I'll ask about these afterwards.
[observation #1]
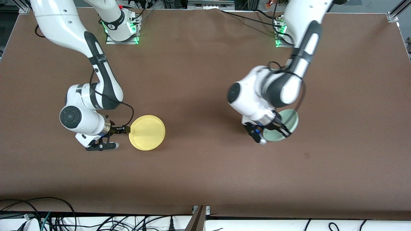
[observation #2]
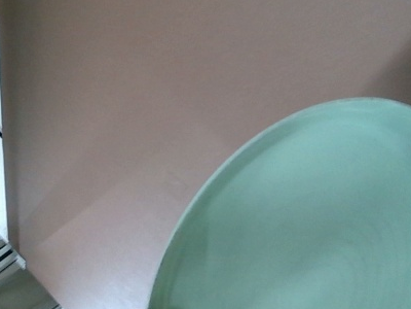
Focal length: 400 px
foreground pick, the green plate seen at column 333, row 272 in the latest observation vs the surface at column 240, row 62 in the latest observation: green plate seen at column 333, row 272 in the latest observation
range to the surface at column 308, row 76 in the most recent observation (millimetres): 271
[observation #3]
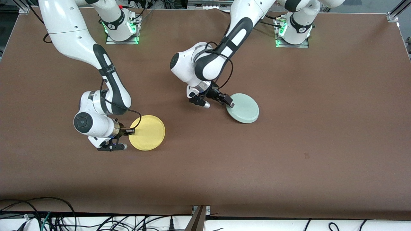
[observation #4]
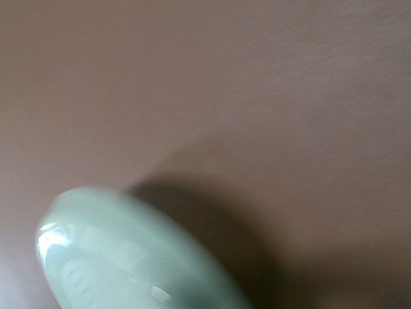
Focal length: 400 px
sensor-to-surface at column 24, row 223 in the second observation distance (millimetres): 718
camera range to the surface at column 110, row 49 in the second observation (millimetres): 357
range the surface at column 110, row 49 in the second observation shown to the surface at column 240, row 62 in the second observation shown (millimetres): 130
